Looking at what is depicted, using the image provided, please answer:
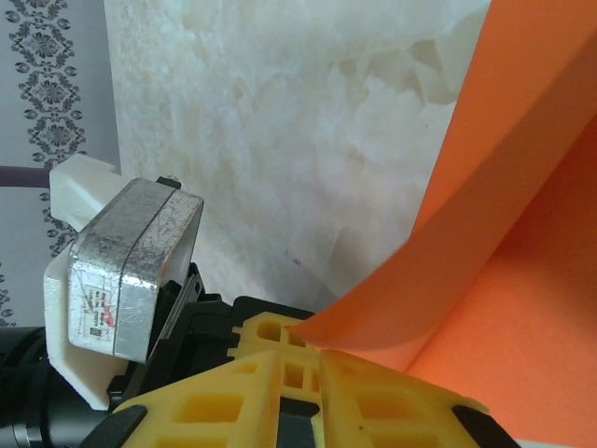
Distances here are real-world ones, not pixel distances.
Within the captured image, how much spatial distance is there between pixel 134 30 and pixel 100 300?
14.72 inches

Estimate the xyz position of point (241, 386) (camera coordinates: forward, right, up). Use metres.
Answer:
(0.070, -0.011, -0.030)

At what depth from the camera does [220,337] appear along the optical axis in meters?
0.143

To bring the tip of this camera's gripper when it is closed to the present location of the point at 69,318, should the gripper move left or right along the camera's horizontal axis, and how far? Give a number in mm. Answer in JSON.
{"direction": "left", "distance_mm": 63}

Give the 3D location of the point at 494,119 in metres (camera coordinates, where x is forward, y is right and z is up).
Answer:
(0.103, 0.056, 0.031)

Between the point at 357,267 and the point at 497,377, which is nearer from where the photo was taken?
the point at 497,377

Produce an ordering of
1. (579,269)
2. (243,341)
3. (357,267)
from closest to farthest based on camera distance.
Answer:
(579,269) < (243,341) < (357,267)

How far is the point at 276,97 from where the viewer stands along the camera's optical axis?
0.192 metres

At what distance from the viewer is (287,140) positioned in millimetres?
191

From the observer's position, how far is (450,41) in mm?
114

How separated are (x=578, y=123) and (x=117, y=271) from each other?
0.380 feet

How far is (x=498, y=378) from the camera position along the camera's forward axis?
113 mm

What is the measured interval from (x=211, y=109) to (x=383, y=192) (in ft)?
0.532

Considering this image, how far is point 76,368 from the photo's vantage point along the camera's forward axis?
0.405 feet

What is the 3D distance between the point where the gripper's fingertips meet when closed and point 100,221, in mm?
64

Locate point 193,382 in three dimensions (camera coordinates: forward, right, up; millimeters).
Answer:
(72, -21, -30)

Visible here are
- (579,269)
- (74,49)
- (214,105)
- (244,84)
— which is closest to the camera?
(579,269)

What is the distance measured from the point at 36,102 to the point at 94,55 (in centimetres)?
10.0

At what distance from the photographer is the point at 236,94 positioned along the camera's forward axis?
22.6 centimetres

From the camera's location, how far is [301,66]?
17.2 centimetres

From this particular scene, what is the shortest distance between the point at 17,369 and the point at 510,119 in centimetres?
19.9

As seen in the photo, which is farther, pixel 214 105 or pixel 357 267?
pixel 214 105

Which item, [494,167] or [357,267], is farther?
[357,267]

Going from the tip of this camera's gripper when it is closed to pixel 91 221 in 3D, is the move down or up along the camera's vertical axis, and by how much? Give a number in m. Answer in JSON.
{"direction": "up", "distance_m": 0.037}

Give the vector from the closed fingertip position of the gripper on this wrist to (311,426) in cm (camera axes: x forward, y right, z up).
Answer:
(2.9, 0.3, -3.1)

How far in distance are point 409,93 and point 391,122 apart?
0.040ft

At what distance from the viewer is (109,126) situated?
0.543 meters
